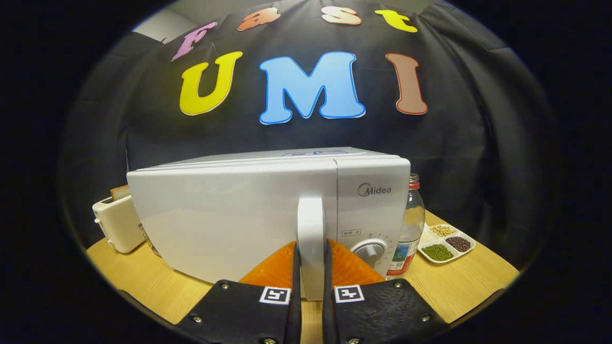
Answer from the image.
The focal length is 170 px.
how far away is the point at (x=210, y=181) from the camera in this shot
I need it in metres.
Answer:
roughly 0.132 m
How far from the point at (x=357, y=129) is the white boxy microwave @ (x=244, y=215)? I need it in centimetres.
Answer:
roughly 45.2 cm
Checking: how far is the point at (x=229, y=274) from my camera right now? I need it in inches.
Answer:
roughly 6.2 in
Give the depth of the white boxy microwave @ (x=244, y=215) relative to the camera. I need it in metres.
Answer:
roughly 0.136 m
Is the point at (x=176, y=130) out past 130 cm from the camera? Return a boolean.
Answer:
false
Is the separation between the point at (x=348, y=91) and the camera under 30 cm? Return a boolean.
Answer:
false
